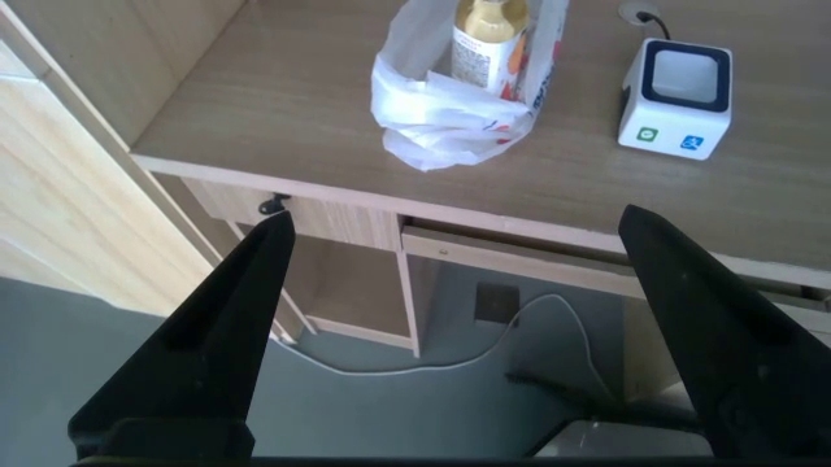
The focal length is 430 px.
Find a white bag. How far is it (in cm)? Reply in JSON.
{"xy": [451, 123], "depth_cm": 43.3}
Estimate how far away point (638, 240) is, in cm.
12.1
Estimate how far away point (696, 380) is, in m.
0.095
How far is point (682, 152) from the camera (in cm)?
46.9
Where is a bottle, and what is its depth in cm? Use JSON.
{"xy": [491, 20], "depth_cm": 38.3}
